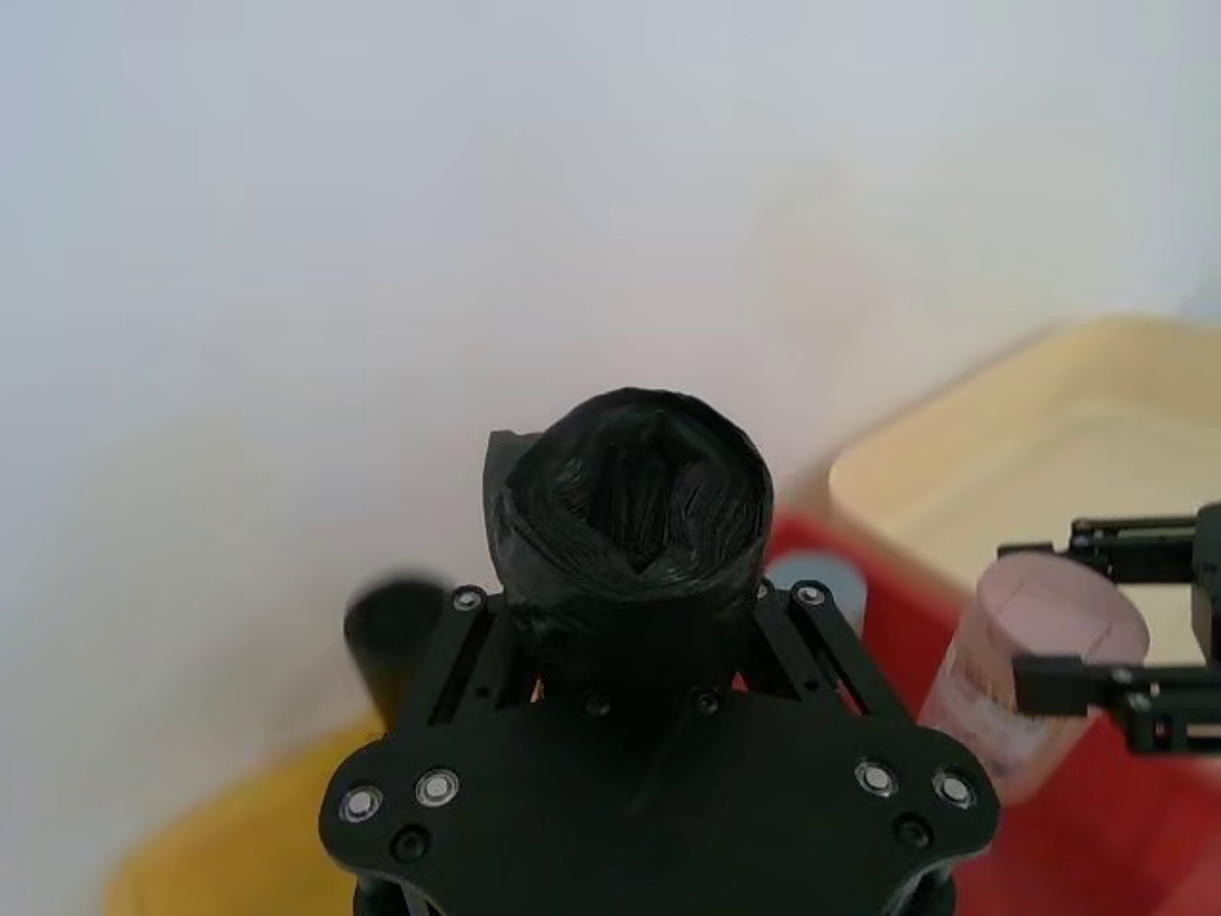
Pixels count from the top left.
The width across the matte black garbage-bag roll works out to 0.048 meters.
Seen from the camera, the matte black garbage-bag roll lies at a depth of 0.135 meters.
